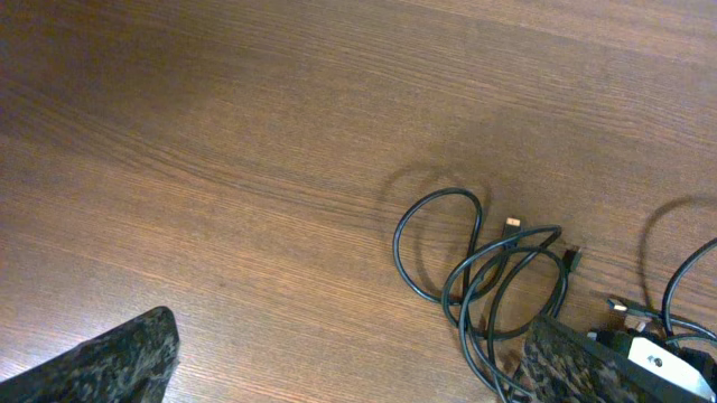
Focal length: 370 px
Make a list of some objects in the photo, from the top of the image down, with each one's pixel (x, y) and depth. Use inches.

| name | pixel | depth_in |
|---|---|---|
| black cable | [482, 270] | 13.0 |
| black cable | [667, 300] | 13.2 |
| black cable | [631, 308] | 13.5 |

